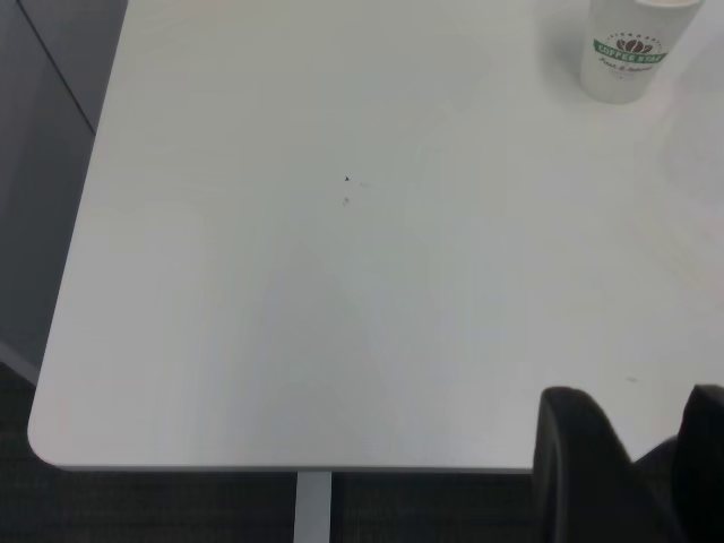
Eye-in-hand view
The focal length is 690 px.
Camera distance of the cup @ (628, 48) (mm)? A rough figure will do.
Looking through the camera, the cup @ (628, 48) is about 561 millimetres away.

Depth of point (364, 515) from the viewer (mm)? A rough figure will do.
In this image, the depth of point (364, 515) is roughly 1287 millimetres.

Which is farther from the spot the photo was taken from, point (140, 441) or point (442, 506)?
Of the pair point (140, 441) and point (442, 506), the one farther out is point (442, 506).

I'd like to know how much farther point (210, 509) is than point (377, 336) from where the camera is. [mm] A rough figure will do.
Relative to point (377, 336), point (210, 509) is further back by 788 millimetres.

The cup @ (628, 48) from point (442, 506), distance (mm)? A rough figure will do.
Taking depth into account, the cup @ (628, 48) and point (442, 506) are 951 millimetres apart.

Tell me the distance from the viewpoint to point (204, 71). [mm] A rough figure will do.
From the viewpoint of this photo, point (204, 71) is 641 millimetres away.

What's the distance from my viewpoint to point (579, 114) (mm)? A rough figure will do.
Point (579, 114) sits 608 millimetres from the camera.

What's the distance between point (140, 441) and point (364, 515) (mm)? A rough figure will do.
Point (140, 441) and point (364, 515) are 875 millimetres apart.

